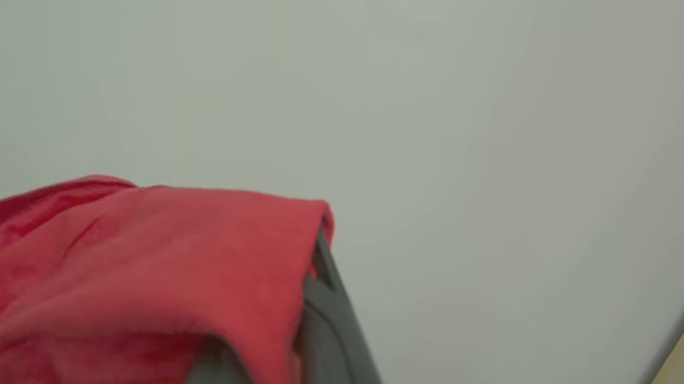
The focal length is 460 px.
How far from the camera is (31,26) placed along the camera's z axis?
0.37m

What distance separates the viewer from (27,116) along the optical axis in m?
0.39

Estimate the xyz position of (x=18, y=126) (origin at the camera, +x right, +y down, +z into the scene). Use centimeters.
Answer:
(-30.0, -6.1, 38.6)

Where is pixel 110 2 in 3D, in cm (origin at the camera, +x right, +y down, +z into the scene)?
(-21.1, -17.5, 39.0)

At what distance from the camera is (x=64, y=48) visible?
386 millimetres

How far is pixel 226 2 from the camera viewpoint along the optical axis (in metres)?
0.42

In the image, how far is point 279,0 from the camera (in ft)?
1.45

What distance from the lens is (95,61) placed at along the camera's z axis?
398 millimetres

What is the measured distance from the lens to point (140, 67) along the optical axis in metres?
0.41

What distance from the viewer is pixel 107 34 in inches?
15.59

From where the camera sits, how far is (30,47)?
1.231ft
